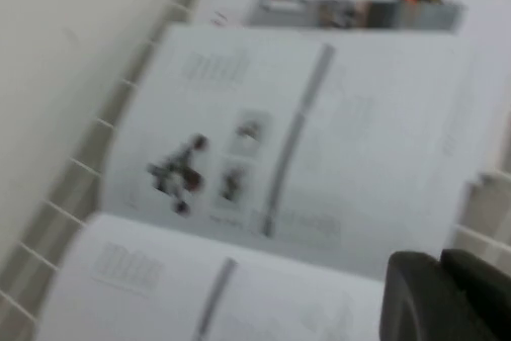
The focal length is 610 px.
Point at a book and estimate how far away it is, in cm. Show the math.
Pixel: (273, 162)
Opposite edges: (101, 200), (457, 211)
Size in pixels = sqrt((457 - 101)^2 + (211 - 200)^2) = 356 px
True size ≈ 32.4 cm
Distance from the camera = focal length * true size / size in pixels = 610 * 32.4 / 356 = 55.5 cm
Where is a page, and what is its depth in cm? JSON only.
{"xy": [195, 155], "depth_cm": 58.0}
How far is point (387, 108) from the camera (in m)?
0.510
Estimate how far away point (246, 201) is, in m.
0.530
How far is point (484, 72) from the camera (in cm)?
49.0
